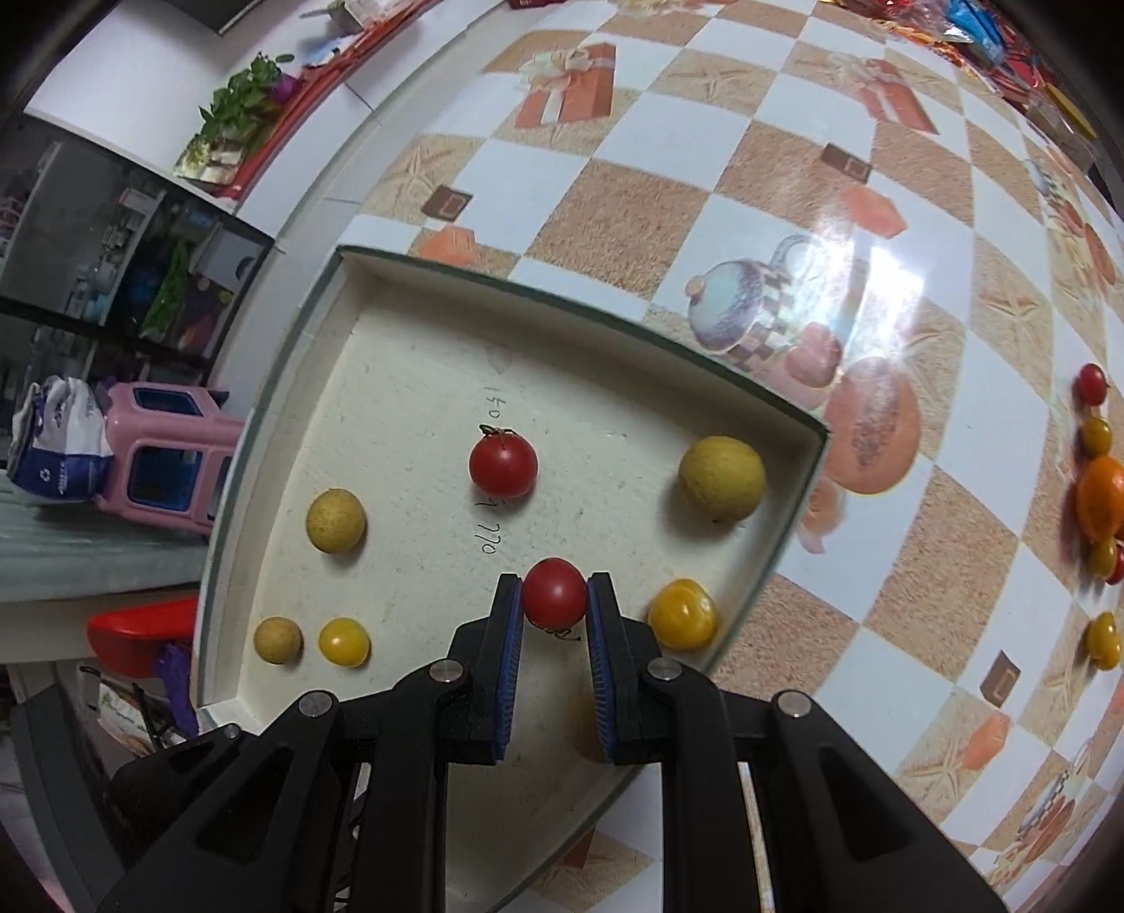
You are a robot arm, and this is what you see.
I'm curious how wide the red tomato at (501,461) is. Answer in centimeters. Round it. 2
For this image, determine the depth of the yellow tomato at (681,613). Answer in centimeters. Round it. 12
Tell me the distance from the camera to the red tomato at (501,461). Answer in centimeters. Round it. 14
